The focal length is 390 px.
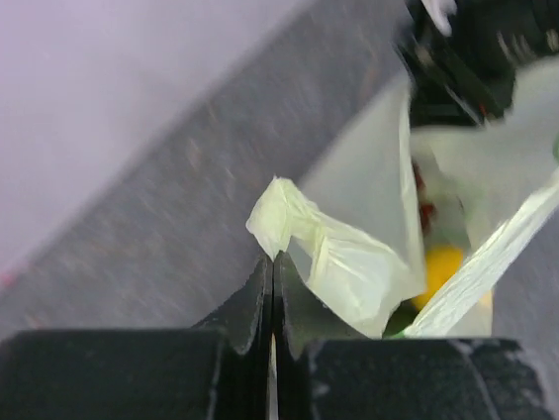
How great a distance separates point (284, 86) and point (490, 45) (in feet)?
1.12

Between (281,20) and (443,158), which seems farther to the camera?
(281,20)

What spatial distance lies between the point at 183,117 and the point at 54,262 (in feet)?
0.79

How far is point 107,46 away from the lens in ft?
1.19

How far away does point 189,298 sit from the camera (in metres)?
0.45

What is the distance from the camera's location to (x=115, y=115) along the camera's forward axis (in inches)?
16.67

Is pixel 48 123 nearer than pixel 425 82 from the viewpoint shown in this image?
No

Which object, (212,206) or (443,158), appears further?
(212,206)

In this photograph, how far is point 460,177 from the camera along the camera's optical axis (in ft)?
1.11

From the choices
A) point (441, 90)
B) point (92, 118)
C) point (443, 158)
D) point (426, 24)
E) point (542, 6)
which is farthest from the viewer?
point (92, 118)

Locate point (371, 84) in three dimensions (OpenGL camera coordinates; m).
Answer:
(0.130, 0.176, -0.546)

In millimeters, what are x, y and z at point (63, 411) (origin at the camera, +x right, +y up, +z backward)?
(-17, -16, -30)

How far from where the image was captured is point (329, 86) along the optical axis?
0.55 m

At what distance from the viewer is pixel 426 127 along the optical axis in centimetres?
32.8

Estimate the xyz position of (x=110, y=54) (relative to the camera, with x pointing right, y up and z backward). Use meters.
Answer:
(-0.163, 0.149, -0.371)

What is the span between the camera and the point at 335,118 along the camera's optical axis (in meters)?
0.53

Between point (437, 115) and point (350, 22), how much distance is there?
34.8 centimetres

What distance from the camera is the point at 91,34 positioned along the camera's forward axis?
0.34 metres

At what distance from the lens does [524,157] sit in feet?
0.96

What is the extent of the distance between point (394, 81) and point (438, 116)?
262 mm

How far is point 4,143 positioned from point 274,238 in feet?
1.07

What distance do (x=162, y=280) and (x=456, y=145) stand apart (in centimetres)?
34.4

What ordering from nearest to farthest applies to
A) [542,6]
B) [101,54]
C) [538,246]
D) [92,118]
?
[542,6] < [101,54] < [92,118] < [538,246]
